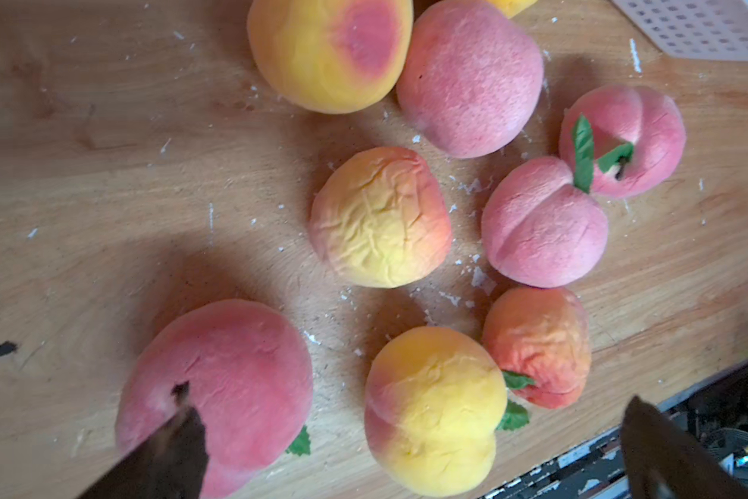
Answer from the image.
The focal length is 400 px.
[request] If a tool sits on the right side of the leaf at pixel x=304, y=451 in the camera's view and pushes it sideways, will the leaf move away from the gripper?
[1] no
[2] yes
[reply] 2
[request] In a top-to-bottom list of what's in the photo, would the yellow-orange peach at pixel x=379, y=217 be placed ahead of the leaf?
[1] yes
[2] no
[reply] 1
